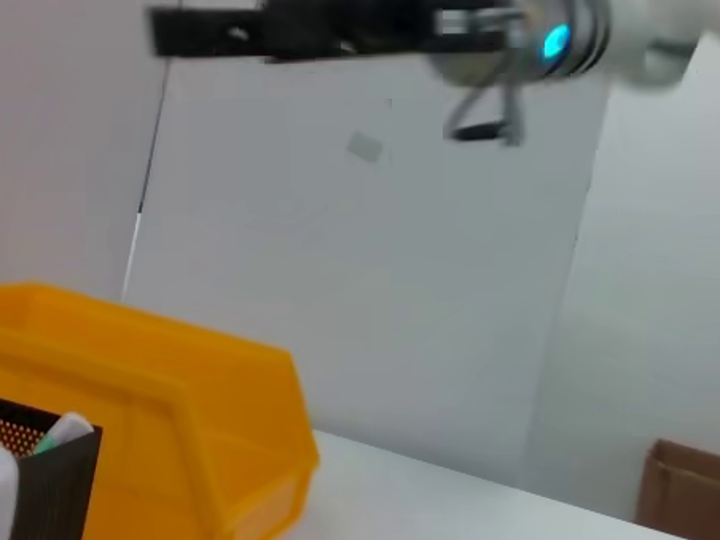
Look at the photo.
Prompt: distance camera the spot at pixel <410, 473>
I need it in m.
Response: 0.784 m

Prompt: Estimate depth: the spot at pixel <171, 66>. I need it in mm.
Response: 902 mm

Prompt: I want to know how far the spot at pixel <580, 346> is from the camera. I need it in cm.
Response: 260.1 cm

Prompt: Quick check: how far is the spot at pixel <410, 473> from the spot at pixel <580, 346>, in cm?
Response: 190.0 cm

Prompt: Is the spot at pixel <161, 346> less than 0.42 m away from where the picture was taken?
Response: No

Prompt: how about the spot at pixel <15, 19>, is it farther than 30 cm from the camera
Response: Yes

